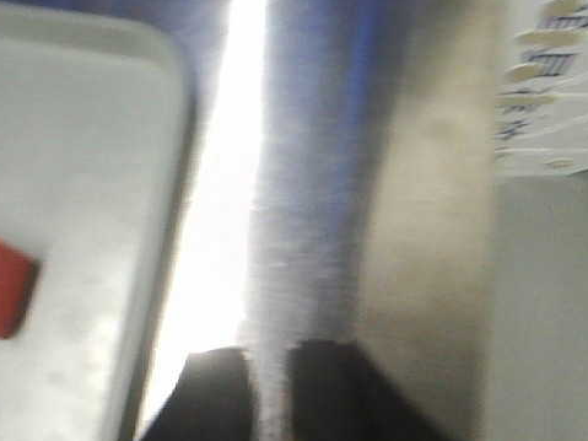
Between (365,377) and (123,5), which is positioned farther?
(123,5)

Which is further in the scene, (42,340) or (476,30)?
(476,30)

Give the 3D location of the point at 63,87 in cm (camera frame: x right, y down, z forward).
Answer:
(-10.6, -6.1, 27.8)

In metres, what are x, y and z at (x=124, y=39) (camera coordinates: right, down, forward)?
(-0.077, -0.082, 0.276)

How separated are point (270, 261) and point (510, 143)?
34.21 inches

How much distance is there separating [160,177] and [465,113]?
0.454ft

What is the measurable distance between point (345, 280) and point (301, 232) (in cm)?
2.8

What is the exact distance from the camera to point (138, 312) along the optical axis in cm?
23.6

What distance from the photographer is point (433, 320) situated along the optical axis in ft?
0.83

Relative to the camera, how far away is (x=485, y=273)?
0.26 m

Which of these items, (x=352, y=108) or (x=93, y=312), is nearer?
(x=93, y=312)

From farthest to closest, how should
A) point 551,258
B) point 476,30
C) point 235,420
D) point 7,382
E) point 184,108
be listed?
point 551,258 > point 476,30 > point 184,108 > point 7,382 > point 235,420

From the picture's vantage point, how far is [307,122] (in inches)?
11.00

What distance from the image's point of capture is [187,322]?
0.25 meters

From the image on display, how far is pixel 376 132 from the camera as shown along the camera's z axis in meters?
0.28

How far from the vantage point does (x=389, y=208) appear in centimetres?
26.7

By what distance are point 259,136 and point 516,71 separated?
66.5 cm

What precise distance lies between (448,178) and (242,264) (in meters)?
0.10

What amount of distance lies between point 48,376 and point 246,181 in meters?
0.12

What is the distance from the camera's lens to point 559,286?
3.420ft

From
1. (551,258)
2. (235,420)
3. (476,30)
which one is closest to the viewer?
(235,420)

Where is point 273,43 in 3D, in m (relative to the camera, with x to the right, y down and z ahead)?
(-0.010, -0.084, 0.291)

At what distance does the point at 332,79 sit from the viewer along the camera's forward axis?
0.28m
